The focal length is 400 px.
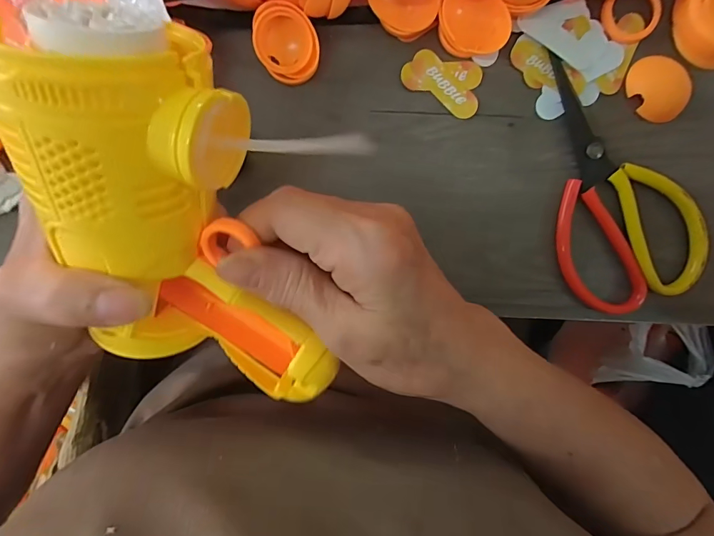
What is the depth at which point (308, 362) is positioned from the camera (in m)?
0.163

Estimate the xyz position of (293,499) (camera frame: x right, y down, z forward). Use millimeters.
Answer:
(-24, 90, 156)

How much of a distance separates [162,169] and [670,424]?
708 millimetres

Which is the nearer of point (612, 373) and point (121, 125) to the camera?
point (121, 125)

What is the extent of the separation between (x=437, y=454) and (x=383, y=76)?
221 mm

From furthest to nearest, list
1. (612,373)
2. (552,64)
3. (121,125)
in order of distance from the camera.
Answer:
(612,373)
(552,64)
(121,125)

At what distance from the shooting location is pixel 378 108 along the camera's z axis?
258mm

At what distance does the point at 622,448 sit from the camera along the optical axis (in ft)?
0.630

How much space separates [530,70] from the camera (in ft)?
0.840

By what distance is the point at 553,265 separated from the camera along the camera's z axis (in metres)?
0.267

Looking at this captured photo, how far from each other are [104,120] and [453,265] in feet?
0.694

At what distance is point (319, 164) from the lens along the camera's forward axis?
0.862 ft

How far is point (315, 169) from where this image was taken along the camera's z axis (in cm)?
26.5

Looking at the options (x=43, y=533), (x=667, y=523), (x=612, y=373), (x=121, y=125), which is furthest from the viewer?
(x=612, y=373)

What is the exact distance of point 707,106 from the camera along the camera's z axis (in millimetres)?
259

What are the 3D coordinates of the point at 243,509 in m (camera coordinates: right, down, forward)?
(-0.042, 0.091, 0.151)

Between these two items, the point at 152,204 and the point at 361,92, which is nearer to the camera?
the point at 152,204

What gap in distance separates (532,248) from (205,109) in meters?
0.223

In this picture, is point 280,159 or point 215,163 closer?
point 215,163

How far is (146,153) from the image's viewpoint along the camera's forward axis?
0.122 metres

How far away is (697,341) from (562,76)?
356 mm

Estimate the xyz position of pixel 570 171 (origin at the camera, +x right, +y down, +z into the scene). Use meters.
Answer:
(0.140, -0.064, 0.260)

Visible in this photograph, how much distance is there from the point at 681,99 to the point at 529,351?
0.656 ft
